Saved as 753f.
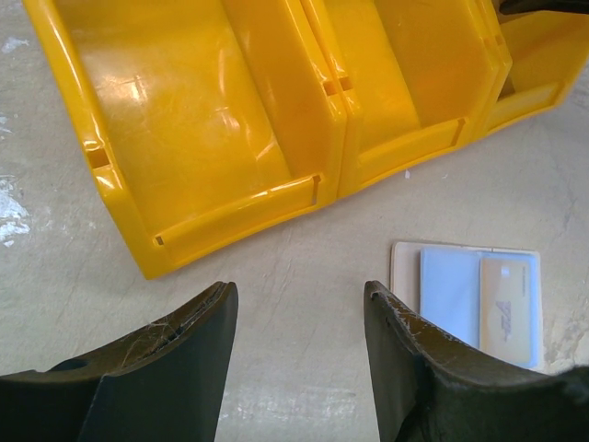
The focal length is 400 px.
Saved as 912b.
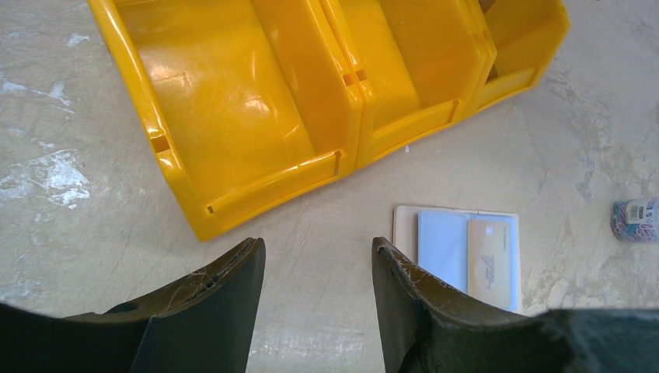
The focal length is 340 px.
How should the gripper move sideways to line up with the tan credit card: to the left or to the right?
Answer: Right.
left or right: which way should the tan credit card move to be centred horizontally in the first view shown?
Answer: Left.
